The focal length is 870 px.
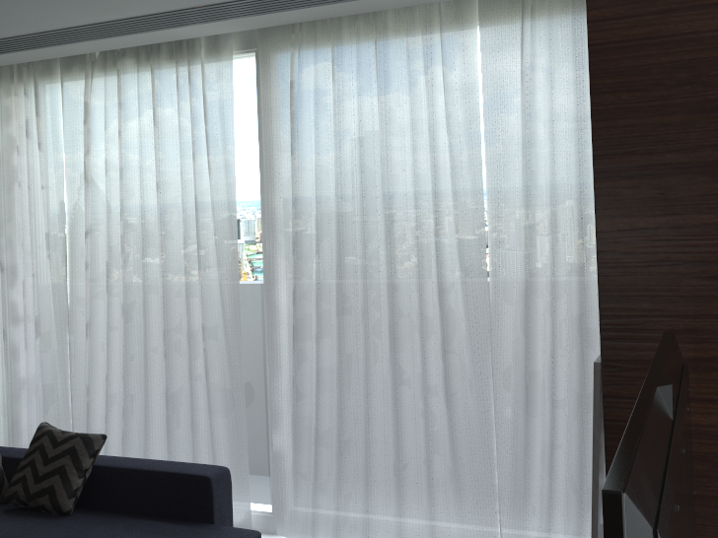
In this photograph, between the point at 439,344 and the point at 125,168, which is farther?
the point at 125,168

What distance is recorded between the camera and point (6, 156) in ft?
16.3

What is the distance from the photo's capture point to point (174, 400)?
4.60 m

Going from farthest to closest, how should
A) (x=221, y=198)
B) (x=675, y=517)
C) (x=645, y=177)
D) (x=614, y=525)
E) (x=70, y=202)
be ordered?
(x=70, y=202) → (x=221, y=198) → (x=645, y=177) → (x=675, y=517) → (x=614, y=525)

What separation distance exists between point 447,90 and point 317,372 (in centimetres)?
148

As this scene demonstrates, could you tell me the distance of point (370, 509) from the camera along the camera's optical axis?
4165mm

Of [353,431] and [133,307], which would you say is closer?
[353,431]

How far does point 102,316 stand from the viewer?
189 inches

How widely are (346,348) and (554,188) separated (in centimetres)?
122

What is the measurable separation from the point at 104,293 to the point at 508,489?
7.85 feet

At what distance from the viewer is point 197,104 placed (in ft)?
14.6

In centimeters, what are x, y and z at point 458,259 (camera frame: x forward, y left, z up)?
(396, -45, 4)

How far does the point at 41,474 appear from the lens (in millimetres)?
3946

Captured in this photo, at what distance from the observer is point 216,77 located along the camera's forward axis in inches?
175

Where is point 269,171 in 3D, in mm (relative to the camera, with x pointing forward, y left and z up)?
(4286, 443, 482)

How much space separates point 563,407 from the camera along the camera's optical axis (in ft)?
12.7

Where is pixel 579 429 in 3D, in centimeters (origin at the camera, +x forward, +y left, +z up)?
(379, -93, -68)

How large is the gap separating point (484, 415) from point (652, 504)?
10.1 ft

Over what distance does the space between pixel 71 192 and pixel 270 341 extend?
4.88ft

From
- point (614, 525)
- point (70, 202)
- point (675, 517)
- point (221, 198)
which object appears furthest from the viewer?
point (70, 202)

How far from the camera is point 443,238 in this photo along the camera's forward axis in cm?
396

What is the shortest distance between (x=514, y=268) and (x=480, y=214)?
0.93 ft

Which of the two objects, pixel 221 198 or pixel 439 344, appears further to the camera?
pixel 221 198
